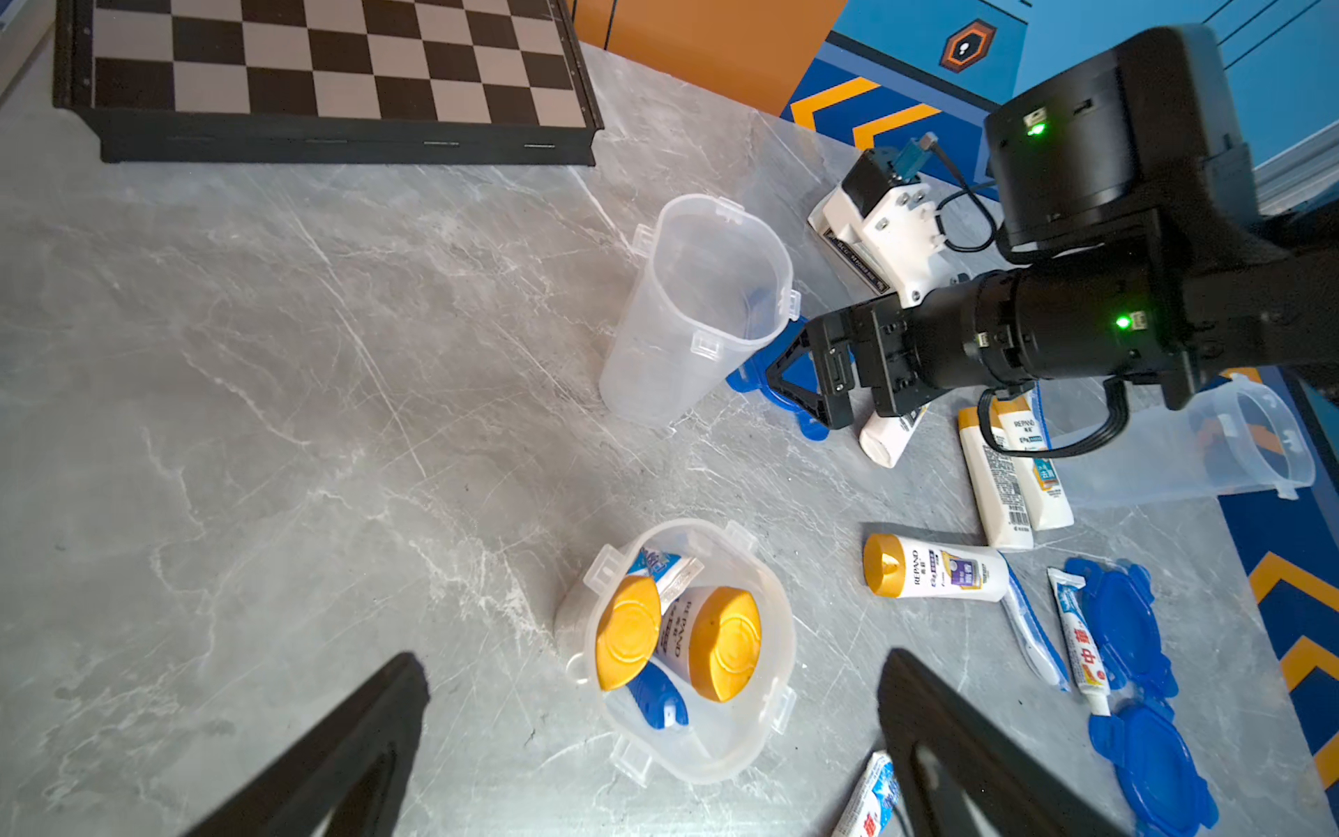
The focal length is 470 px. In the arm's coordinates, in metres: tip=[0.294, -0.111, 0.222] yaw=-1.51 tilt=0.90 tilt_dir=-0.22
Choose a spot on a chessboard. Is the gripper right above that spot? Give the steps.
Chessboard: pixel (188, 79)
Going straight down, the gripper lands at: (583, 651)
Gap right in the image ≈ -0.235 m
Gap up in the image ≈ 0.289 m
Image right, in the arm's axes = (cos(yaw), sin(yaw)) = (cos(-1.51), sin(-1.51)) = (0.061, -0.998)
Image up, in the arm's axes = (-sin(yaw), cos(yaw)) = (0.998, 0.061)
Move = gap right × image right + gap up × image up = -0.235 × (0.061, -0.998) + 0.289 × (0.998, 0.061) = (0.274, 0.252) m
Goal = tip + move = (0.294, -0.111) + (0.274, 0.252) = (0.568, 0.141) m
Length of the move = √(0.274² + 0.252²) = 0.372 m
Lined up (within 0.02 m)? 0.372 ≥ 0.02, so no
